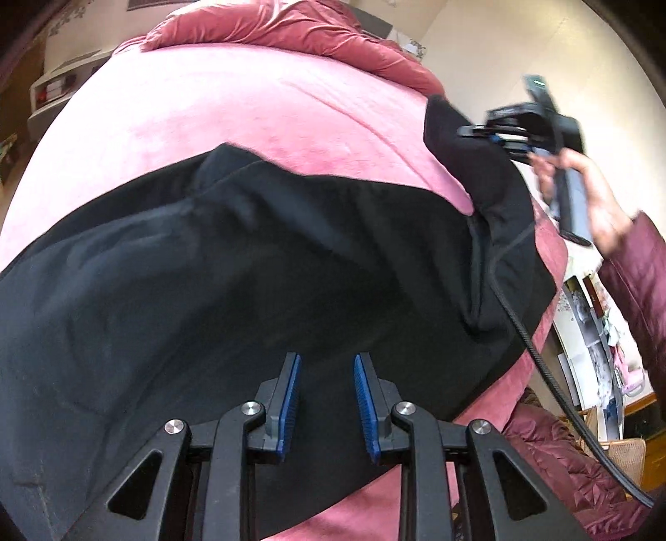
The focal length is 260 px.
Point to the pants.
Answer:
(465, 137)

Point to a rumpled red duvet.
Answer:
(291,29)

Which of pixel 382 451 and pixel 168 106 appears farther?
pixel 168 106

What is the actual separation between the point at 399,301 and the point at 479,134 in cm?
23.2

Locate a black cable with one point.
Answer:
(547, 375)

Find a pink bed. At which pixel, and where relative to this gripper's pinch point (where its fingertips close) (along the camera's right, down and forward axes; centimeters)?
(233, 108), offset (-13.7, -30.3, 15.8)

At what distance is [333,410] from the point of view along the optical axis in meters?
0.14

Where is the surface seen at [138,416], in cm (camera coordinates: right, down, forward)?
(-10.8, 7.2, 10.3)

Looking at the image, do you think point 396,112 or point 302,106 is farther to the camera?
point 396,112

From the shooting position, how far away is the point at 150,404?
10.9 cm

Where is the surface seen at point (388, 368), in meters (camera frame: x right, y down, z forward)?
(0.042, 0.054, 0.167)

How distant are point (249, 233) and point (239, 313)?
0.06m

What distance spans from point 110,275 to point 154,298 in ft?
0.12

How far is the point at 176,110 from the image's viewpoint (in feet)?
0.82

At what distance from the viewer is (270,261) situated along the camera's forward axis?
0.563 feet

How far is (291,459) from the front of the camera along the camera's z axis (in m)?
0.12

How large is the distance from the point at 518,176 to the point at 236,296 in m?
0.31

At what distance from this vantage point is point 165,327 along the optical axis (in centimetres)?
12.7

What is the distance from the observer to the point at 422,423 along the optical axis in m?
0.07

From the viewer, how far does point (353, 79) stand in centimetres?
63.9

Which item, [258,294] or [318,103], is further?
[318,103]
